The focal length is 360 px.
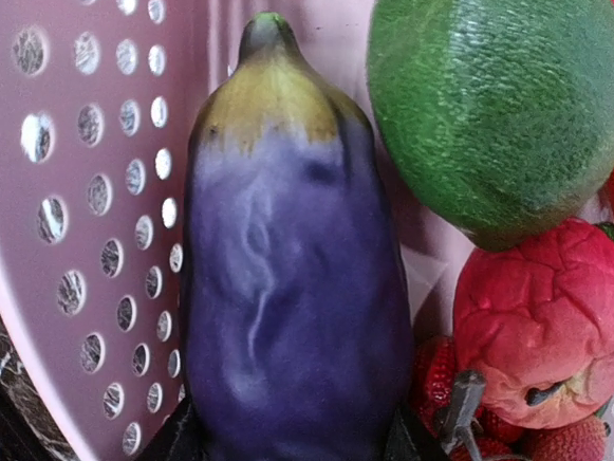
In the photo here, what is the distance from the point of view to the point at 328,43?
10.4 cm

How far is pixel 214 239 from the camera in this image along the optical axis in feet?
0.221

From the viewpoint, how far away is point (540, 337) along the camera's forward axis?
7.4 cm

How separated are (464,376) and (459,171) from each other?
0.144 ft

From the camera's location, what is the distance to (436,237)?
12.4 cm

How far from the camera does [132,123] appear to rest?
7.3cm

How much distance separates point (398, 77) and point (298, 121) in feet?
0.075

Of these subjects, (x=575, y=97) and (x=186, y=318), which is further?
(x=186, y=318)

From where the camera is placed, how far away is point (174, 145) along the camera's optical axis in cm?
9.4

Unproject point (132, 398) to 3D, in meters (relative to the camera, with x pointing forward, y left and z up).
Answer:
(0.075, 0.043, -0.041)

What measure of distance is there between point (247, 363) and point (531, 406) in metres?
0.079

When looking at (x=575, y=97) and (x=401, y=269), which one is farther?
(x=401, y=269)

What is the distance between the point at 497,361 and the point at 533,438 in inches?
2.58

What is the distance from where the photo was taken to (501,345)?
0.262 feet

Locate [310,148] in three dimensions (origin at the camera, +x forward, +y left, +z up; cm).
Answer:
(6.4, -0.1, 1.5)

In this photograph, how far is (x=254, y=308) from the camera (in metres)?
0.065

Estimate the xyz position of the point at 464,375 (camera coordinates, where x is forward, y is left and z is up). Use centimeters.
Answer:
(7.1, -3.5, -3.2)

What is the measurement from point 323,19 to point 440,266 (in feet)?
0.311

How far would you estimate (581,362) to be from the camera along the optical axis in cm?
7.1
